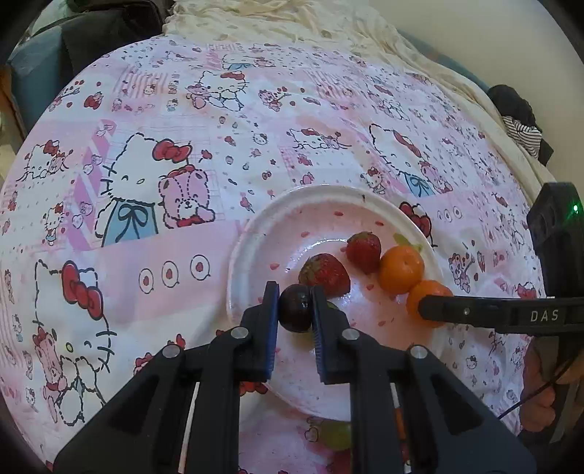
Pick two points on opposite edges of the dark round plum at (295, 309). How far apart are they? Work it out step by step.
Actual size ≈ 2.5 cm
Edges: (295, 283), (295, 332)
Apparent size = 332 - 283 = 49 px
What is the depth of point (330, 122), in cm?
28.5
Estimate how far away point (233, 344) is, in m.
0.07
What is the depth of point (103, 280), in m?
0.12
